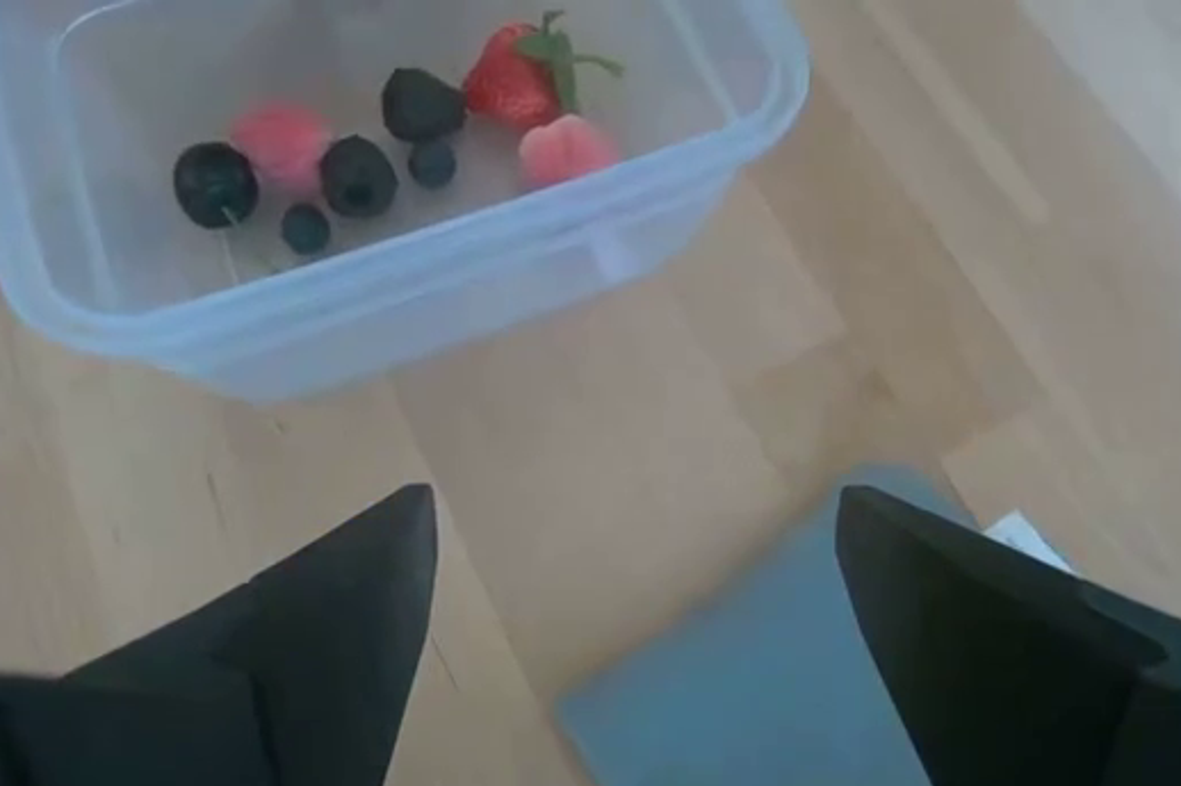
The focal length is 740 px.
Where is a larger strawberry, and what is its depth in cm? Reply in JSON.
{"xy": [523, 76], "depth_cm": 24.1}
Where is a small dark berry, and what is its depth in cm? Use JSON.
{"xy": [422, 101], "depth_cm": 23.6}
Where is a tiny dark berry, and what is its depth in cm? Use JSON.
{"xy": [432, 158], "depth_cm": 23.4}
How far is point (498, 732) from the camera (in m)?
0.191
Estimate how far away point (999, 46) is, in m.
0.281
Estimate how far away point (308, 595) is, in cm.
7.1
